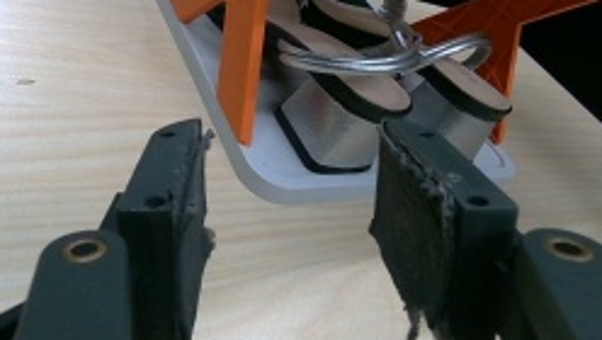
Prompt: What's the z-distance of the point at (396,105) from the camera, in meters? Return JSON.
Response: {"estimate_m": 0.282}

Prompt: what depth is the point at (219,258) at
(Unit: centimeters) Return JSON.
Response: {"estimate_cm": 23.7}

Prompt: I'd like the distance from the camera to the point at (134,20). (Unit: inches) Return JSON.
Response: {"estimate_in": 12.9}

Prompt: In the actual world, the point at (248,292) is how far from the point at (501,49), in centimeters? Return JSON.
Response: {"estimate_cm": 28.8}

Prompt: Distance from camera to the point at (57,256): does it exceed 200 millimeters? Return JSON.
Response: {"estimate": false}

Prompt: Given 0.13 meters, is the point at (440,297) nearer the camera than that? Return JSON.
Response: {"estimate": true}

